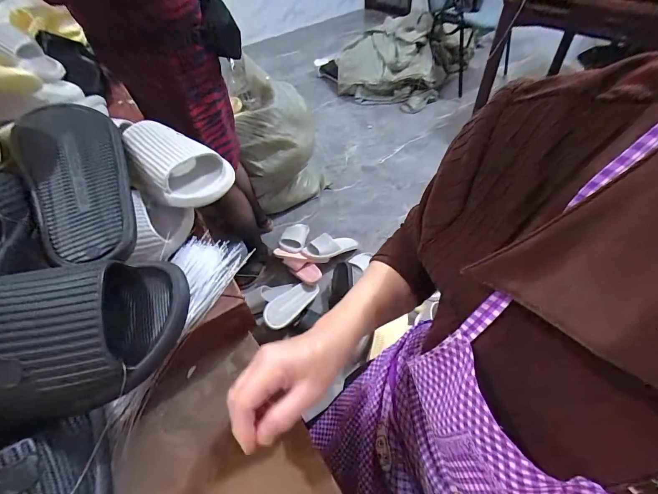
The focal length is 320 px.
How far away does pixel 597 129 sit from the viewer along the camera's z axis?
6.57 inches

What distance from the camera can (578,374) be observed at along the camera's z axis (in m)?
0.176

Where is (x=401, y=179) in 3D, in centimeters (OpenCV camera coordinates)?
(43.4, -40.4, 191.8)

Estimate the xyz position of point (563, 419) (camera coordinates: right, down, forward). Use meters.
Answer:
(0.138, 0.102, 0.188)

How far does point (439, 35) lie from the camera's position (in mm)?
2396

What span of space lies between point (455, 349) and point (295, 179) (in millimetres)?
1580

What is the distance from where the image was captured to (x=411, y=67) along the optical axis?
2437 millimetres

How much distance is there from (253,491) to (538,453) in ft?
0.835

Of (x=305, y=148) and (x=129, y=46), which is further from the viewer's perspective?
(x=305, y=148)

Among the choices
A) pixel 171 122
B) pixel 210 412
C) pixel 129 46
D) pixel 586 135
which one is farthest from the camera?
pixel 171 122

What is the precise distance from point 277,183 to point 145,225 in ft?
4.132

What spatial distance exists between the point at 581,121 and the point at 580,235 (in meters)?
0.065

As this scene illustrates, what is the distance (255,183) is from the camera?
1536 mm

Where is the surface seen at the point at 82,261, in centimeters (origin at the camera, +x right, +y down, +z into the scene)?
(-23.9, 1.4, 30.8)

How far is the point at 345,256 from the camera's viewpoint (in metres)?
1.449

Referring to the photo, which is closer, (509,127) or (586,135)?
(586,135)

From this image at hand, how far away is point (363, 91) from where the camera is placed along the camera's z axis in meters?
2.535

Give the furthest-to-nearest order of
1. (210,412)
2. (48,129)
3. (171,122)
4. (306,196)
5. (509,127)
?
(306,196) > (171,122) > (48,129) > (210,412) > (509,127)

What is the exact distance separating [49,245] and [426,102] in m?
2.624

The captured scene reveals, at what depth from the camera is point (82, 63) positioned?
777 millimetres

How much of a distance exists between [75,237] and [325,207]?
146.3cm

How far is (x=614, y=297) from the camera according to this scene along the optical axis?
14.5 centimetres

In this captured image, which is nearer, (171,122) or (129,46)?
(129,46)
